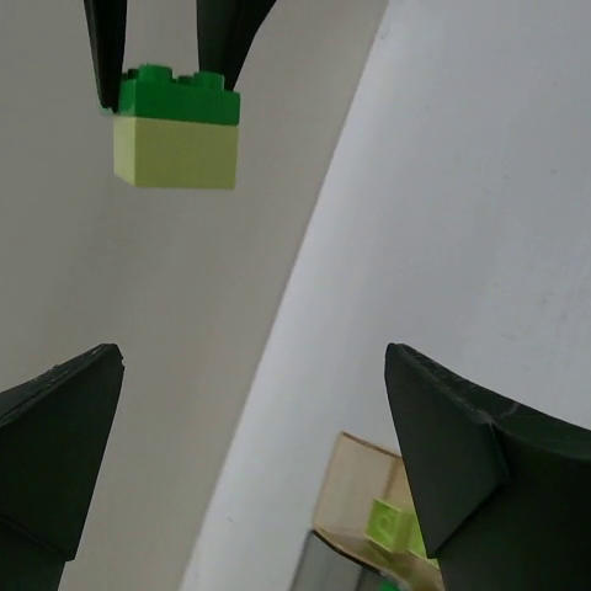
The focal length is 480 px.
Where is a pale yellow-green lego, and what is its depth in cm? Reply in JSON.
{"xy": [159, 153], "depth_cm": 13.9}
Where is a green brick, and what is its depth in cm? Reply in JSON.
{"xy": [150, 92], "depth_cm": 13.3}
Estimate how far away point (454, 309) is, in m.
0.419
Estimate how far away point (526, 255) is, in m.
0.377
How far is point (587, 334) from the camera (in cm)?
31.8
